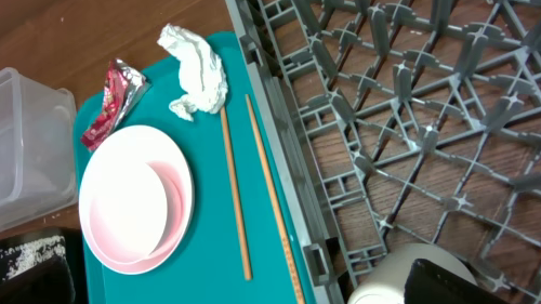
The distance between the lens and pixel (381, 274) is 248 mm.
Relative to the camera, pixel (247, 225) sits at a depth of 390 mm.
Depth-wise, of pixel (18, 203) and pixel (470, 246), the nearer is pixel (470, 246).
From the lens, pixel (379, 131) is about 351 mm away.
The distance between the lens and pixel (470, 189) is 320 mm.
